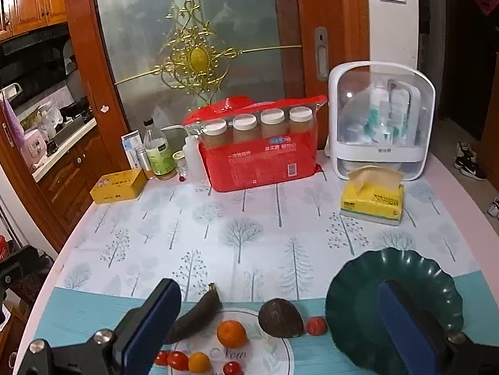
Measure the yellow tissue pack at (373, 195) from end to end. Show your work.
True size ≈ 11.7 cm
Opposite edges: (369, 220), (379, 166)
Apparent size = √((379 - 369)² + (220 - 166)²) = 55 px
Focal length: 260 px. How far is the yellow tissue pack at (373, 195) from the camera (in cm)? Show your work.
Depth = focal length × true size / apparent size = 260 × 11.7 / 55 = 55.3 cm
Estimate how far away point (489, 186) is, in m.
1.662
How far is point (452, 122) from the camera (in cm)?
260.1
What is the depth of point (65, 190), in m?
1.238
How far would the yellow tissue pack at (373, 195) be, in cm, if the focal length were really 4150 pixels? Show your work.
Depth = focal length × true size / apparent size = 4150 × 11.7 / 55 = 882.8 cm
